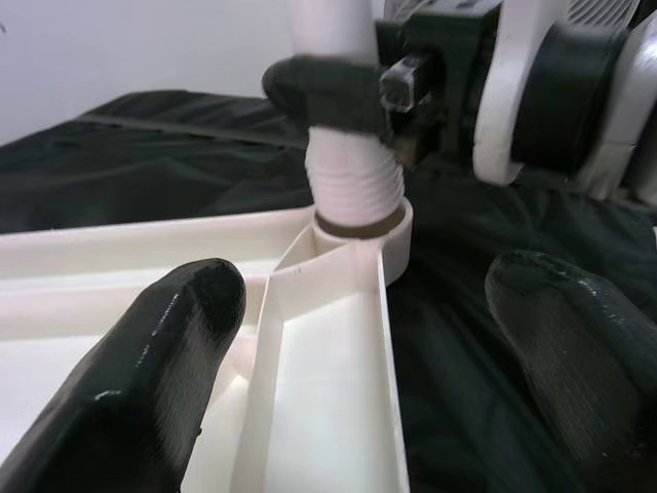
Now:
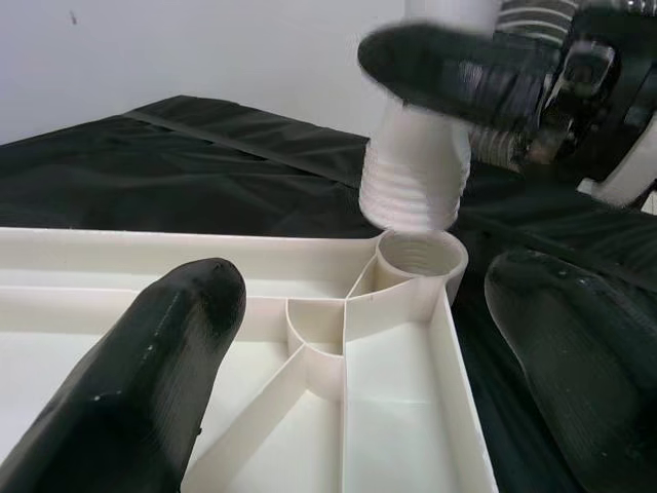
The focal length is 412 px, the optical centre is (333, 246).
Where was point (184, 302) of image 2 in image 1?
on the gripper
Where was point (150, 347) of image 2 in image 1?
on the gripper
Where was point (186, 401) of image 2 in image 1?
on the gripper
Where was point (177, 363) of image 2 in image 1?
on the gripper
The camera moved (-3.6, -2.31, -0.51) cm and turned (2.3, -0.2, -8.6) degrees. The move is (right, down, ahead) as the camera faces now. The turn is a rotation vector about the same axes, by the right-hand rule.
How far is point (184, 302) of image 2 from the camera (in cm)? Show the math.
In image 1: it moves with the camera, so can't triangulate
Estimated depth ≈ 7.1 cm
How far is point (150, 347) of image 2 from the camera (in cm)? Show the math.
In image 1: it moves with the camera, so can't triangulate
Estimated depth ≈ 6.1 cm
